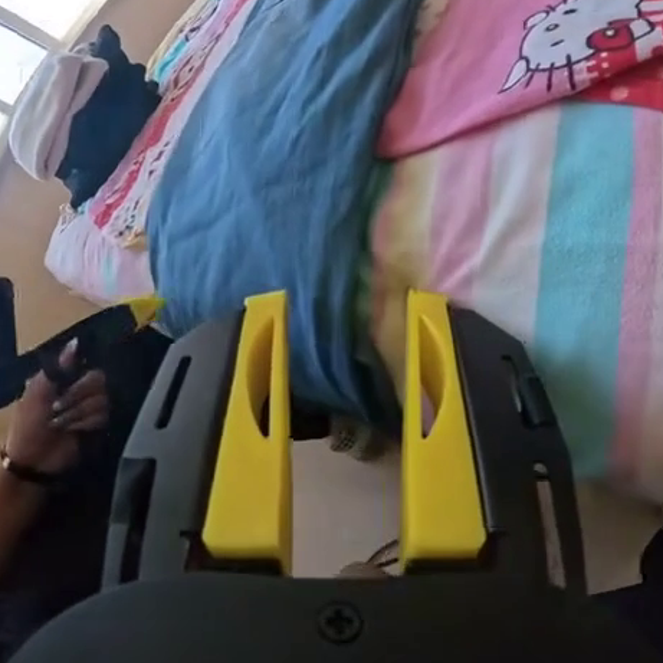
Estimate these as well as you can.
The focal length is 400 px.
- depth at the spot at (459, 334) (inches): 3.9
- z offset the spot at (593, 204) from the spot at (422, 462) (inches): 1.4
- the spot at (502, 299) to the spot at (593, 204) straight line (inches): 1.8
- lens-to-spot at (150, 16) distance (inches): 49.2
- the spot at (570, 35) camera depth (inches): 4.5
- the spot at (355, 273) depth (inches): 7.2
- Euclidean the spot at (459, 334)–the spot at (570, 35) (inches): 5.2
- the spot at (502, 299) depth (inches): 5.3
